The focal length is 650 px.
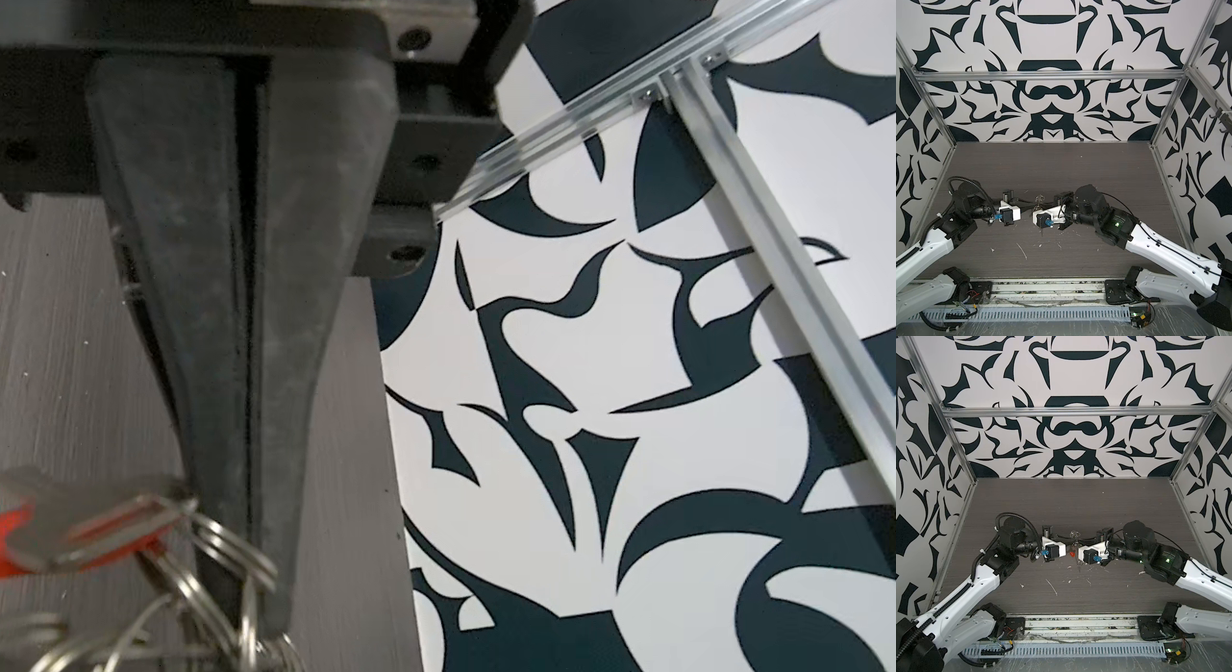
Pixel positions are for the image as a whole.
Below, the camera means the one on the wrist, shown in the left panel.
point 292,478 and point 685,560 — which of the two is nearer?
point 292,478

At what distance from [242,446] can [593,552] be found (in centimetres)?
63.7

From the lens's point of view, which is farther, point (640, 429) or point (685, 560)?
point (640, 429)

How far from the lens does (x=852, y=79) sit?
2.426 feet

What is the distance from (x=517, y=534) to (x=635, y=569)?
0.355 ft

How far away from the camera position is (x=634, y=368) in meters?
0.731

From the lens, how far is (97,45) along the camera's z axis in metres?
0.082

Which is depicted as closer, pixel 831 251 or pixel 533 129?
pixel 831 251

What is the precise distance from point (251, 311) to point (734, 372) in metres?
0.657

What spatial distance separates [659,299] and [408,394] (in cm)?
28.4

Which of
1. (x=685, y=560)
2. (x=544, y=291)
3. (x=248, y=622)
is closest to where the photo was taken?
(x=248, y=622)

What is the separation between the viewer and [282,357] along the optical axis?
0.089 meters

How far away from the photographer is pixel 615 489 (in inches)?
27.32

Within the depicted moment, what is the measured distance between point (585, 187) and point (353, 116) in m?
0.764

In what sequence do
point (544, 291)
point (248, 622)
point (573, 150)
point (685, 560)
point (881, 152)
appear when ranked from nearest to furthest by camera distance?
1. point (248, 622)
2. point (685, 560)
3. point (881, 152)
4. point (544, 291)
5. point (573, 150)

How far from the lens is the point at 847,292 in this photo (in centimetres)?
67.5

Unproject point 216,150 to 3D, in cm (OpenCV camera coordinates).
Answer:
(-3.3, -2.5, 8.7)

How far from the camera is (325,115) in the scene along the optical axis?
3.66 inches

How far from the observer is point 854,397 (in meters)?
0.614

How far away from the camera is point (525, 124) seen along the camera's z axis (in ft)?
2.804

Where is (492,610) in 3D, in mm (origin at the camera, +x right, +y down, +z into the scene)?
(32, 259, 696)

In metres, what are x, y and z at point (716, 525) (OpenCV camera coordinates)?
(0.210, 0.152, 0.650)

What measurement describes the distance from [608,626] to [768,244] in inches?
13.73
